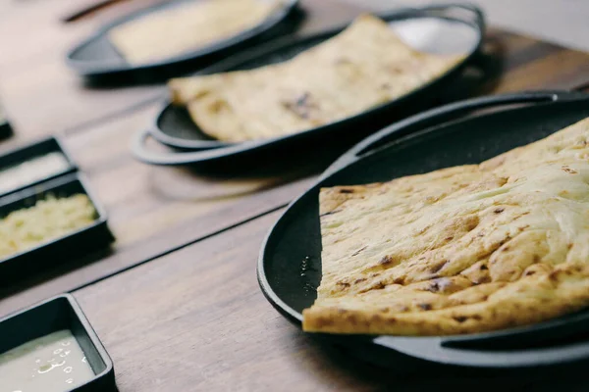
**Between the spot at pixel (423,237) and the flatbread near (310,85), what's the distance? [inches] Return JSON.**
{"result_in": 10.4}

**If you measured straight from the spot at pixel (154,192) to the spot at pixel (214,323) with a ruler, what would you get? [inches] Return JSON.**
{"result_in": 7.1}

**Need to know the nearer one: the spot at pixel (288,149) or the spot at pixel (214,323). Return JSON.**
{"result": "spot at pixel (214,323)"}

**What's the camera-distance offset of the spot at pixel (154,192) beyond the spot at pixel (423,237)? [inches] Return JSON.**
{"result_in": 7.1}

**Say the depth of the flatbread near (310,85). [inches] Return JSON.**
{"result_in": 33.5}

